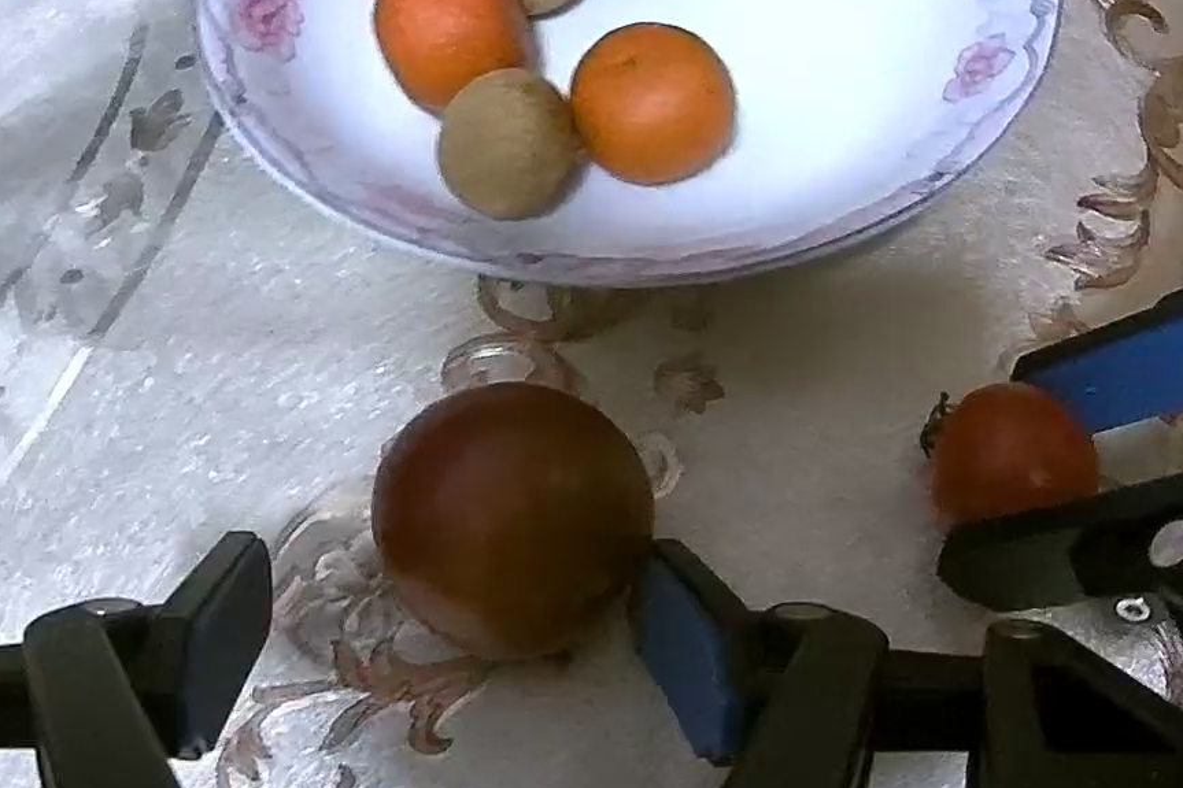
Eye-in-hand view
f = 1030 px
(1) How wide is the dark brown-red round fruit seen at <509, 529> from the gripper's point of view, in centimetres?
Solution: 3.9cm
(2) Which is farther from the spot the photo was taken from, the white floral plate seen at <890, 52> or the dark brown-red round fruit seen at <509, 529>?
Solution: the white floral plate
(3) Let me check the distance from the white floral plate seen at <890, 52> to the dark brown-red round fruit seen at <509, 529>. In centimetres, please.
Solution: 13.1cm
